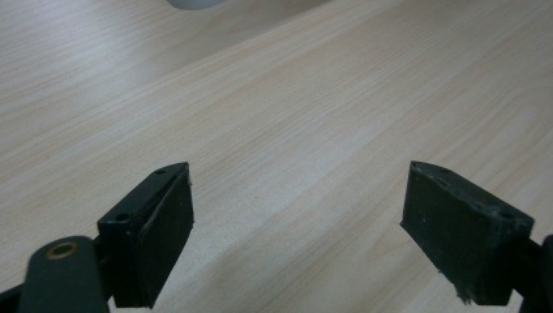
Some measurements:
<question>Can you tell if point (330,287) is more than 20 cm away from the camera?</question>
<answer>no</answer>
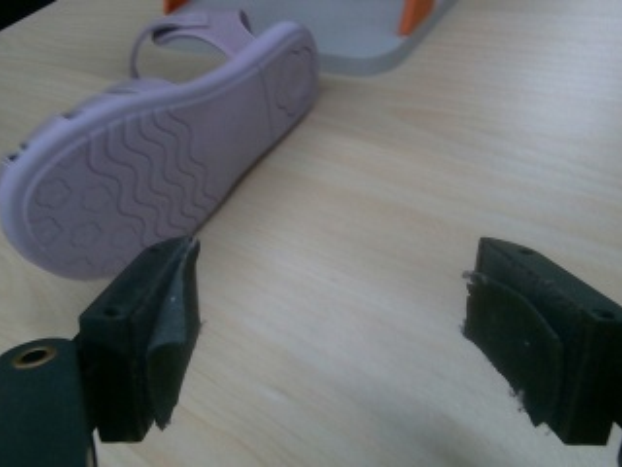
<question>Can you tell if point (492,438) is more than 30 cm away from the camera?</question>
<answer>no</answer>
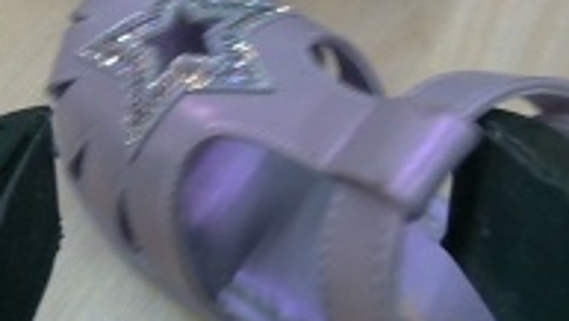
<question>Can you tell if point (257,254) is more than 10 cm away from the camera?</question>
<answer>yes</answer>
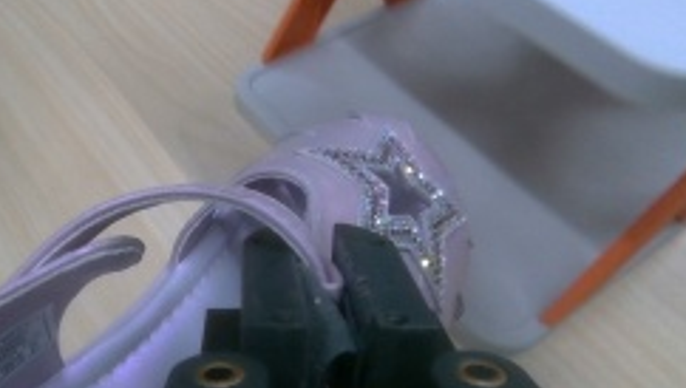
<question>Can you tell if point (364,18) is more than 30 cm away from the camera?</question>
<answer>yes</answer>
